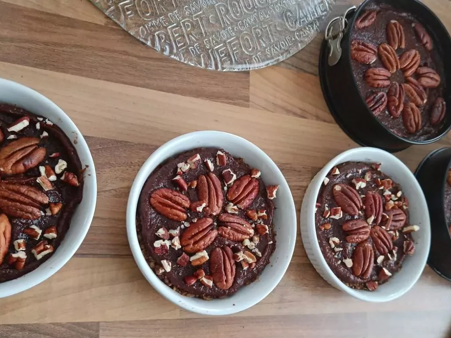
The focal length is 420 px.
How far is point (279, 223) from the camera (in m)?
0.309
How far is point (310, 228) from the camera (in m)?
0.365
